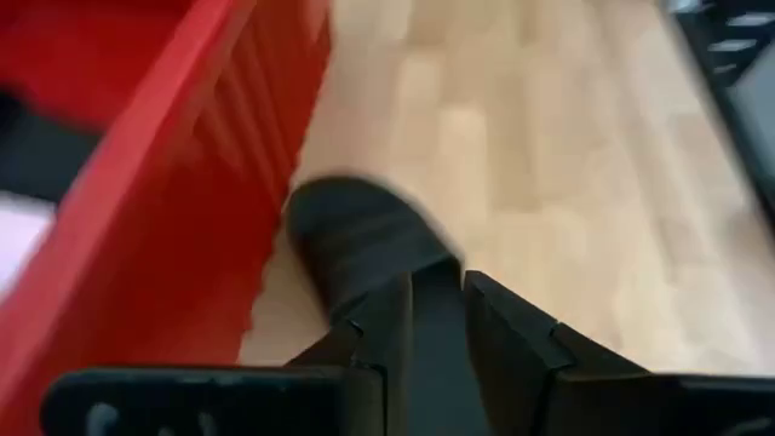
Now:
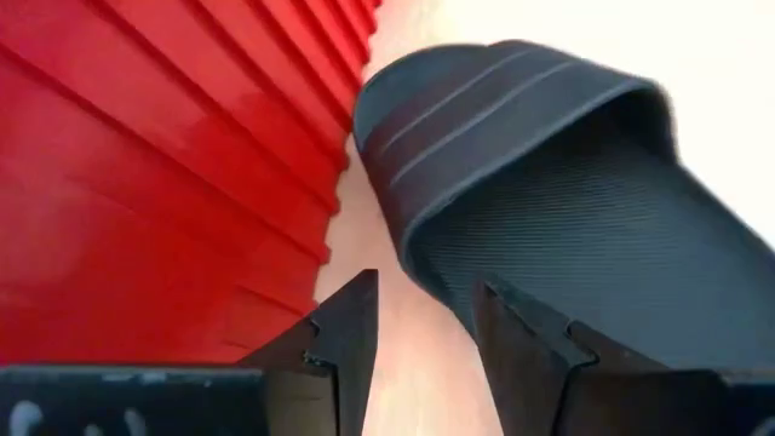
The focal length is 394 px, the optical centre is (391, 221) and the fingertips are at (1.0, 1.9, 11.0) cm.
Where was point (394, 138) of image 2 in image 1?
[324, 242]
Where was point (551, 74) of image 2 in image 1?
[417, 237]
